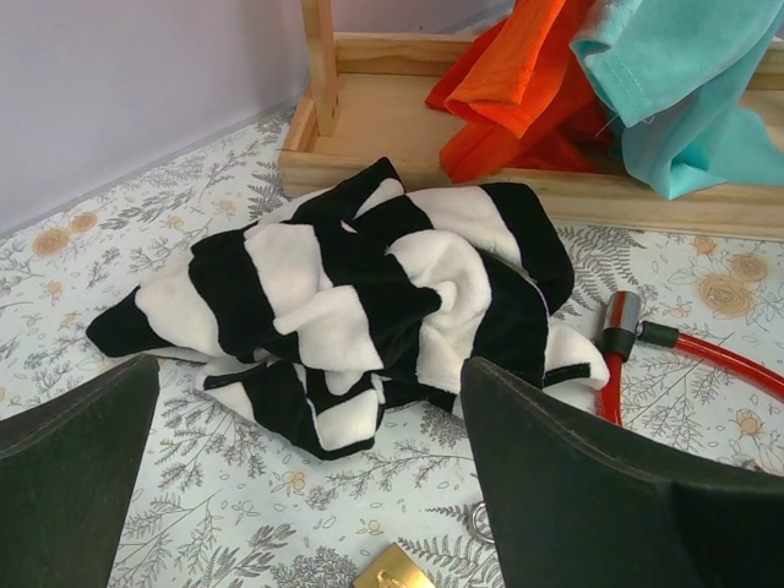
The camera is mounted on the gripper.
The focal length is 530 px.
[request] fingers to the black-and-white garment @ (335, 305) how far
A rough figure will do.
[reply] 8 inches
